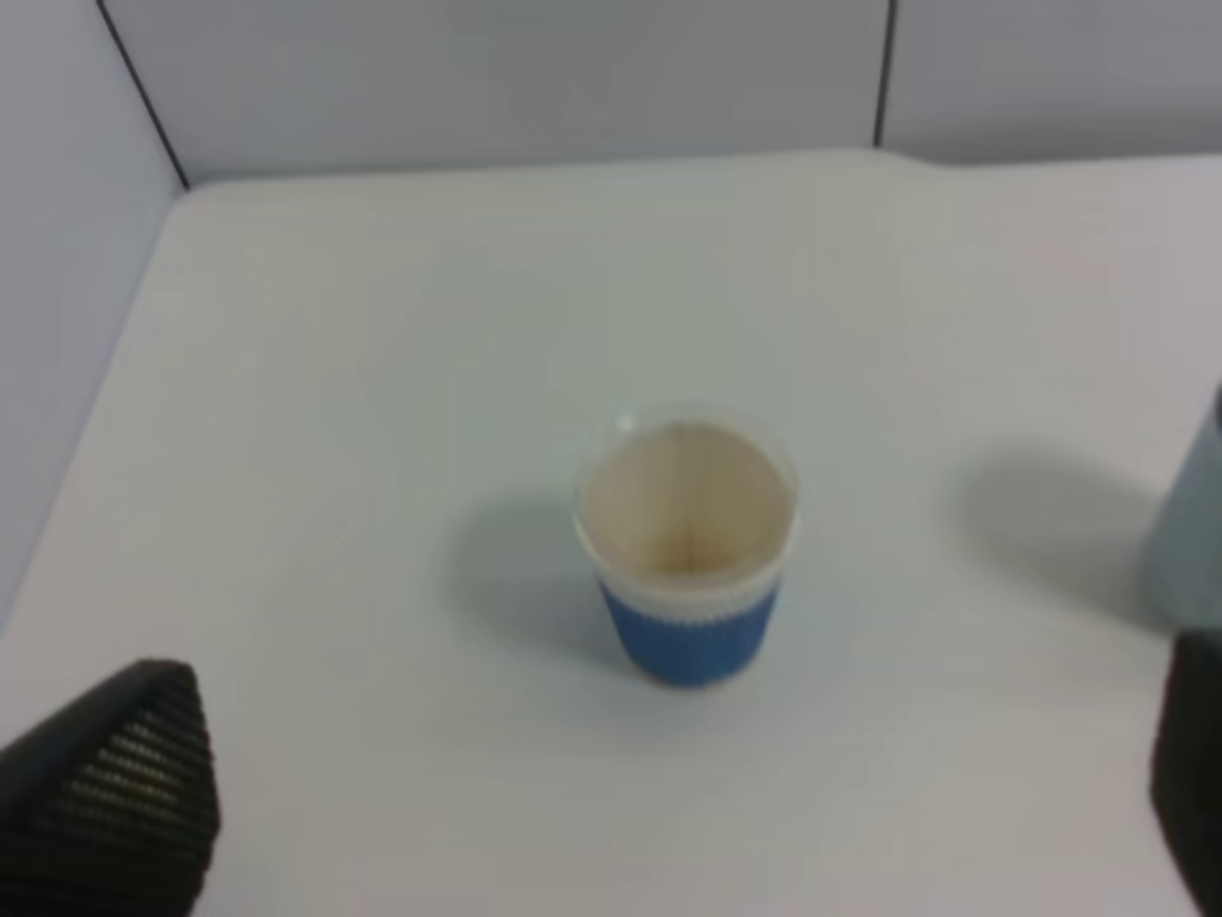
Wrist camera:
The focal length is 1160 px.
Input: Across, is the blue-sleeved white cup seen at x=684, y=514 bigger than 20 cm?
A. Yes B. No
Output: B.
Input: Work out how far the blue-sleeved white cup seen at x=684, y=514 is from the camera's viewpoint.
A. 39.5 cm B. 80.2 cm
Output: A.
